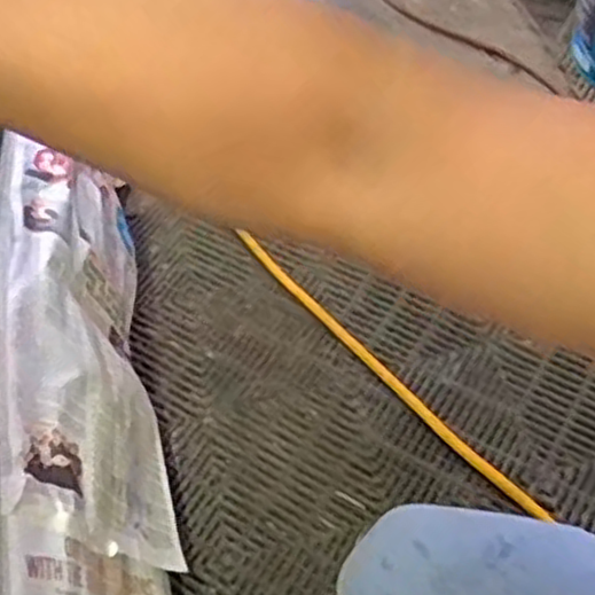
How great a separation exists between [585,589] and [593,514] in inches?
15.56

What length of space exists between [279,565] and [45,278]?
448 millimetres

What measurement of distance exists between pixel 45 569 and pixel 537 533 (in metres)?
0.405

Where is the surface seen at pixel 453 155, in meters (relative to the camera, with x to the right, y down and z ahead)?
(0.052, -0.047, 0.262)

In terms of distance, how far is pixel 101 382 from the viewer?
906mm

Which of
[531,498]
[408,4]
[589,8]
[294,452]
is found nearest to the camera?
[531,498]

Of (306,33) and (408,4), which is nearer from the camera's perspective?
(306,33)

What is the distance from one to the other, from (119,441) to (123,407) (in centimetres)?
4.7

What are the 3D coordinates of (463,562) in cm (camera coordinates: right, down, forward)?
(13.3, 21.1, 65.1)

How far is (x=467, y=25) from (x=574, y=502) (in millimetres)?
948

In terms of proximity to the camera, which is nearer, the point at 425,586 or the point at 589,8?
the point at 425,586

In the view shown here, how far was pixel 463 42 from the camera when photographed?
1.533m

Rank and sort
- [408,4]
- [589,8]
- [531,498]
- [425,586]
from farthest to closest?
[408,4]
[589,8]
[531,498]
[425,586]

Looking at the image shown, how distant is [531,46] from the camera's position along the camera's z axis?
1.456m

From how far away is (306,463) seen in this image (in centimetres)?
107.3

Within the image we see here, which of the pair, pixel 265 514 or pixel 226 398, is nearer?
pixel 265 514

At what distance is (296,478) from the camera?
1064 mm

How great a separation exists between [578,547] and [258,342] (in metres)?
0.618

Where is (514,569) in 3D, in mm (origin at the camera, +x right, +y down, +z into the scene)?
(169, 211, 632)

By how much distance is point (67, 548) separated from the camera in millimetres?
728

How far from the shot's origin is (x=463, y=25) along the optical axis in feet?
5.028

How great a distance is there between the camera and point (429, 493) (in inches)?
40.44

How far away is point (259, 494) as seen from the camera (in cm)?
106.2
